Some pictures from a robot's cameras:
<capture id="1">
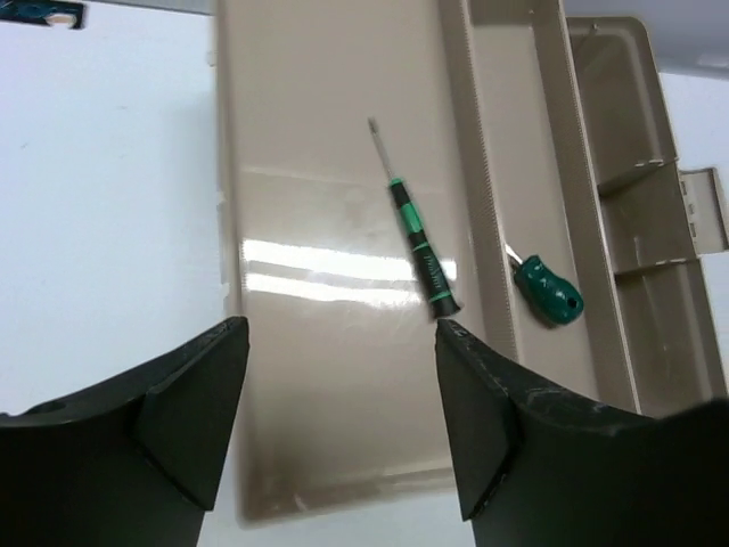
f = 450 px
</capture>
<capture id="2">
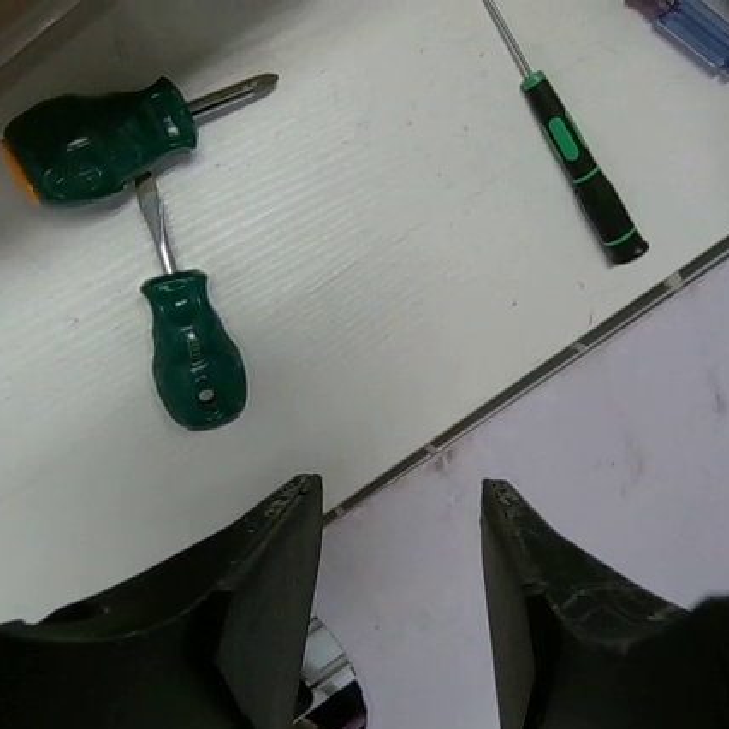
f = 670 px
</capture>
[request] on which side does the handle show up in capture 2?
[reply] Left
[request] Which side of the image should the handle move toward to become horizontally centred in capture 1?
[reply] Left
